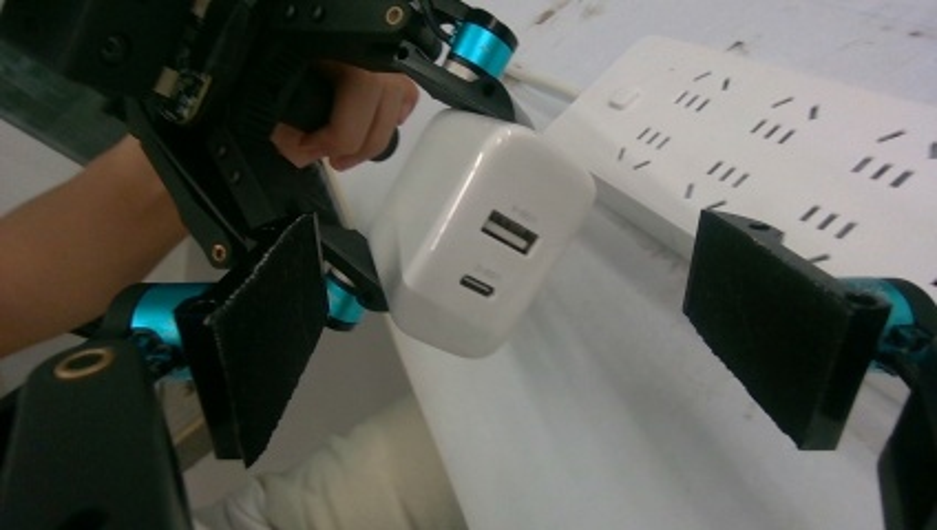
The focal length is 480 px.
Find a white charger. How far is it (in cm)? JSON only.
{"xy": [489, 199], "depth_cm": 9.3}
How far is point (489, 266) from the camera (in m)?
0.10
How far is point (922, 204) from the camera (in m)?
0.16
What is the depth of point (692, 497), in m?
0.17
